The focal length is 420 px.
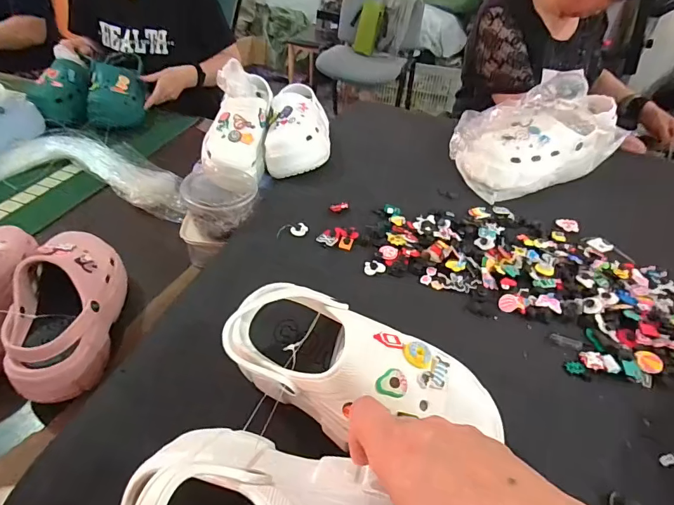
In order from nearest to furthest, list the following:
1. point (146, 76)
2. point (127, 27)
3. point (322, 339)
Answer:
point (322, 339) < point (146, 76) < point (127, 27)

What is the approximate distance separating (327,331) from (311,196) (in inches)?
13.96

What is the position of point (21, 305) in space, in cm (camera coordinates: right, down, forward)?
(-38.7, 6.5, 51.1)

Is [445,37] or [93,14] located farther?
[445,37]

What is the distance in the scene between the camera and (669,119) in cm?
106.6

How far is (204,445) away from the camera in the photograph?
0.288m

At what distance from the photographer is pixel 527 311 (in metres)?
0.524

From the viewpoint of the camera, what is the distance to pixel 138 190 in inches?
31.30

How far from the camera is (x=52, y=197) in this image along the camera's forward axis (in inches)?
32.12

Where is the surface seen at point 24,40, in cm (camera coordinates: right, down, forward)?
(-92.6, -62.7, 123.6)

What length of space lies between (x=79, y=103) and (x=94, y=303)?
0.726 metres

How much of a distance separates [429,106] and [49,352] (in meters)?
2.441

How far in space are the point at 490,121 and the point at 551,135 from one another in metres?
0.149

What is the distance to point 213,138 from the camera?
28.26 inches

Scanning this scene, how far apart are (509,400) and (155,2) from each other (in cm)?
131.8

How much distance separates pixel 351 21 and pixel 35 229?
2.053m

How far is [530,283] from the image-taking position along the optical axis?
0.561m

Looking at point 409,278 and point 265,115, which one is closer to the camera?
point 409,278

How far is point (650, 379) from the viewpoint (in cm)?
45.8

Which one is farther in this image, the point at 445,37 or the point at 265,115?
the point at 445,37

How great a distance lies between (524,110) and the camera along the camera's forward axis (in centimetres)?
82.4

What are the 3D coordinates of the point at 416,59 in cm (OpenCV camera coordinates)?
(45.2, -109.6, 236.6)

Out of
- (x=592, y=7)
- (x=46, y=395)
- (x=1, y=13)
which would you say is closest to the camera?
(x=46, y=395)
